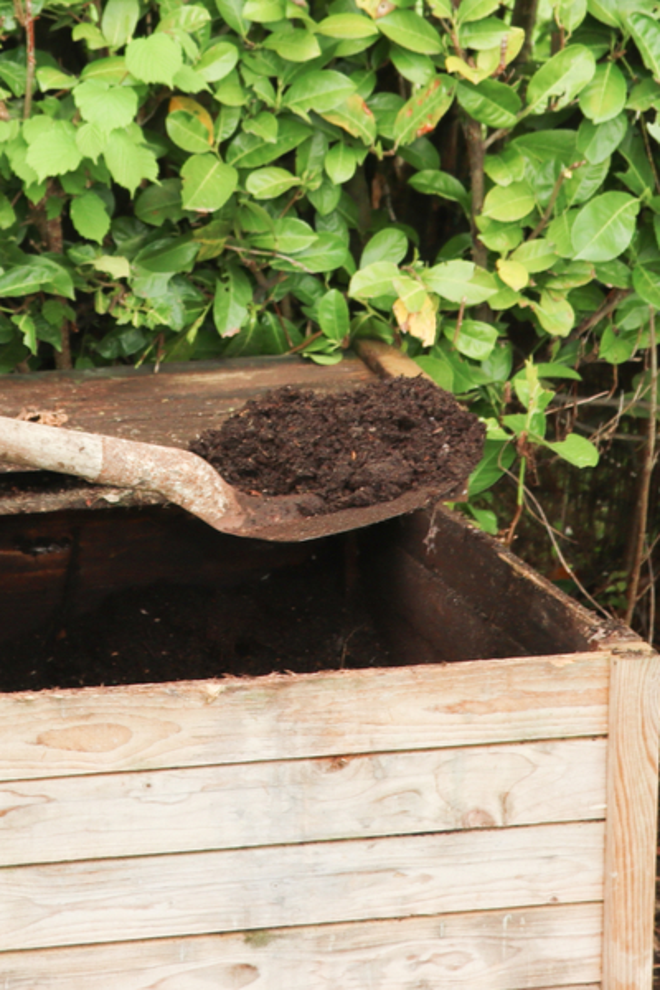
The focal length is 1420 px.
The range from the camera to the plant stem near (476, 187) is 5.0 feet.
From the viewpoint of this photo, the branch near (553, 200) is 4.9 feet away.
